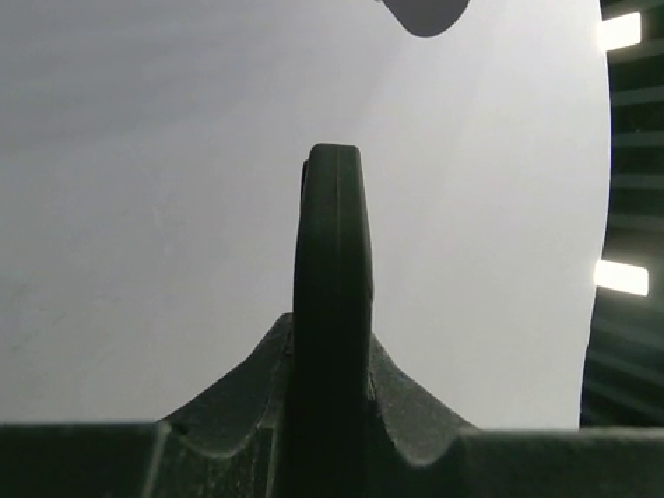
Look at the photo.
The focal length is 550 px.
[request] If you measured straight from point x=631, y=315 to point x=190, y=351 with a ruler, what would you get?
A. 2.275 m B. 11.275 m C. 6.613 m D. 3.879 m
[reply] A
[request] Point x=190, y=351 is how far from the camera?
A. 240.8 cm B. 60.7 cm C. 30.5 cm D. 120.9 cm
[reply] B
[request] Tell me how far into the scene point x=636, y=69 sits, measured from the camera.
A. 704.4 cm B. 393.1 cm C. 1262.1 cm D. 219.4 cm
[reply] D
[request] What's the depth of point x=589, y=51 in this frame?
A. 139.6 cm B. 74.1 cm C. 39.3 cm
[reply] B
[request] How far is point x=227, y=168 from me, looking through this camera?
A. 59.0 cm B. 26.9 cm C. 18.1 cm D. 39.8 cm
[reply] A
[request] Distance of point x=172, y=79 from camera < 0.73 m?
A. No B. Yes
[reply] B
